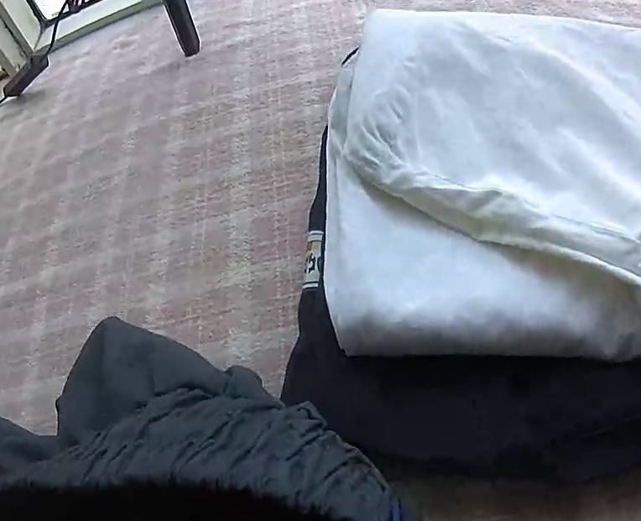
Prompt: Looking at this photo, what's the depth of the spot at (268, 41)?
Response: around 36.5 centimeters

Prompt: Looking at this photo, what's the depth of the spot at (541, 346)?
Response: around 16.0 centimeters

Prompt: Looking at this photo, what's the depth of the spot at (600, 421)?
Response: around 14.9 centimeters

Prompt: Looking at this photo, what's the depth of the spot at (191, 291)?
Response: around 24.9 centimeters

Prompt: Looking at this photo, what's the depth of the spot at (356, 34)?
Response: around 34.5 centimeters

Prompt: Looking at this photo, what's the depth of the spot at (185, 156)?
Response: around 30.8 centimeters

